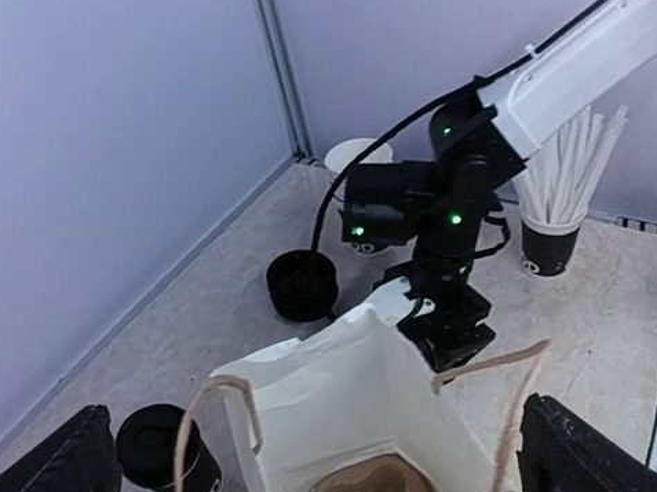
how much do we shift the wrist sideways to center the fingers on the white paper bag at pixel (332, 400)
1.5 cm to the right
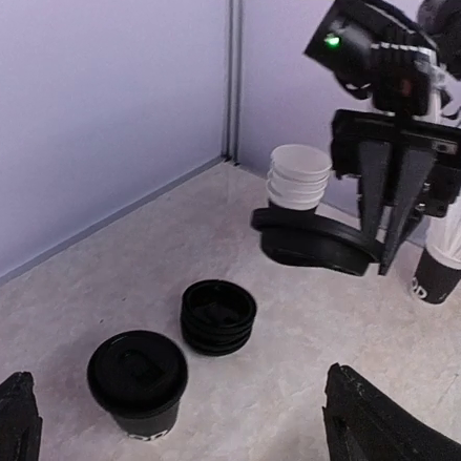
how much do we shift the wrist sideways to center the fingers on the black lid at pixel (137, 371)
3.4 cm to the left
